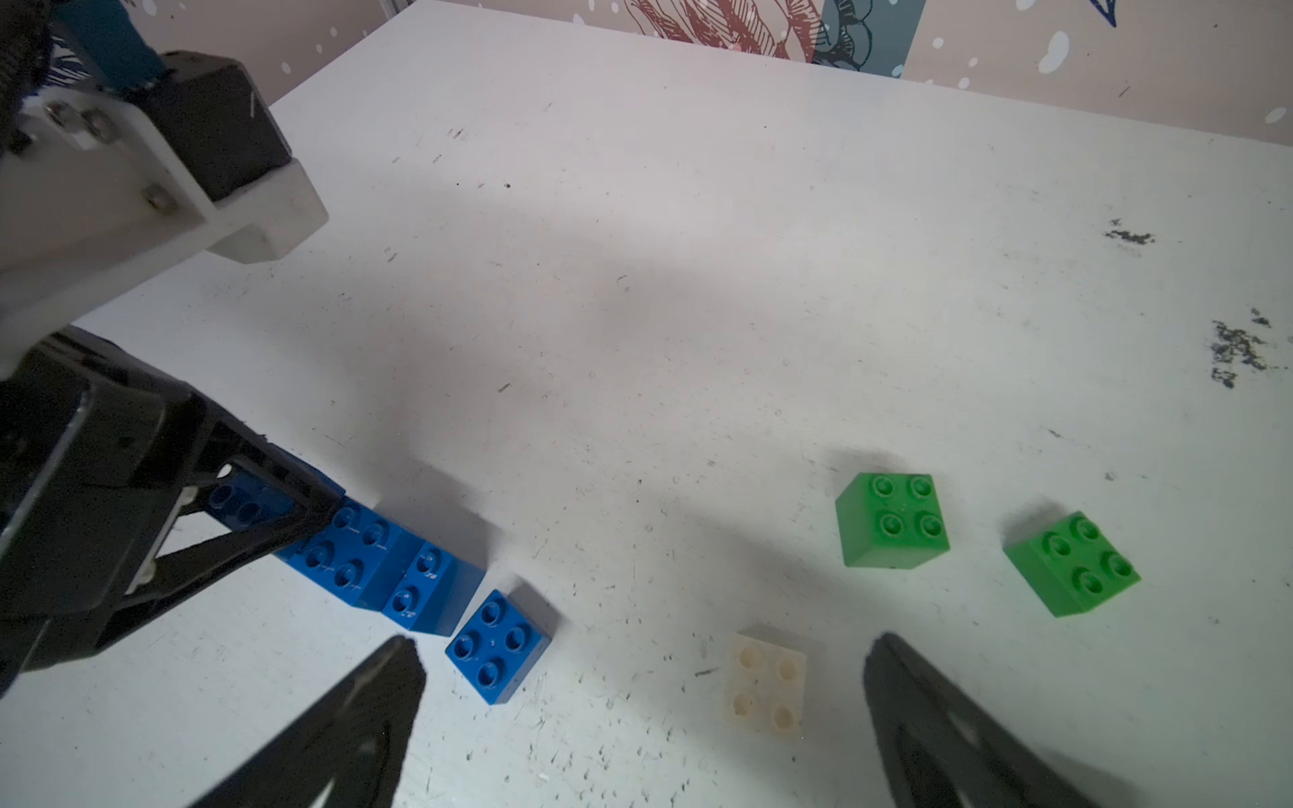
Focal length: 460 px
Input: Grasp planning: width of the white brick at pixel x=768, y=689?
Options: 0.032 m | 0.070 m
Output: 0.032 m
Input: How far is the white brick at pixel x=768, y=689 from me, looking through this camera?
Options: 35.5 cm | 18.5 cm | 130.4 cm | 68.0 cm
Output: 18.5 cm
